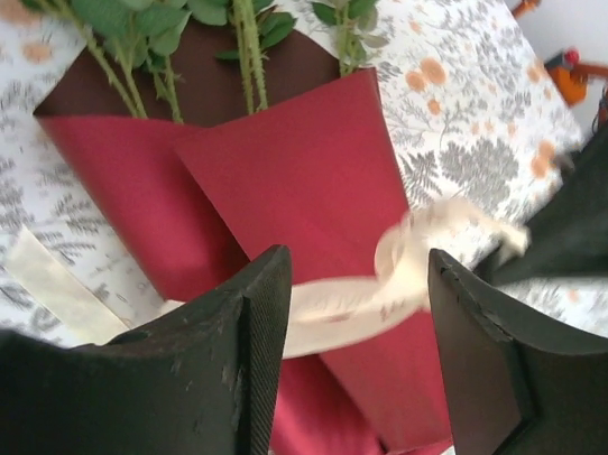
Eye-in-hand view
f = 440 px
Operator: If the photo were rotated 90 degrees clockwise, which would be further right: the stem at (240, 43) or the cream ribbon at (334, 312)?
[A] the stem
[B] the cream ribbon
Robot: A
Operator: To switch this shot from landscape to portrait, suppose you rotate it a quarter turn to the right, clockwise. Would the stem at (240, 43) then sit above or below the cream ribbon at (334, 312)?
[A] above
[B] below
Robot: A
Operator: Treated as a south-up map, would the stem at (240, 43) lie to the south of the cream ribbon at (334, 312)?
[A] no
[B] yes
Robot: B
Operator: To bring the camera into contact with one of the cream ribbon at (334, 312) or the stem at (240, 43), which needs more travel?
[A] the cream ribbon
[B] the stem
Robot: B
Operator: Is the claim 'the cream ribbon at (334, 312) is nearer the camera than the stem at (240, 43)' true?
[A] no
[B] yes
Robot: B
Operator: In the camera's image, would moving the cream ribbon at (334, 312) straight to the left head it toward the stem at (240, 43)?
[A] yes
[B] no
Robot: A
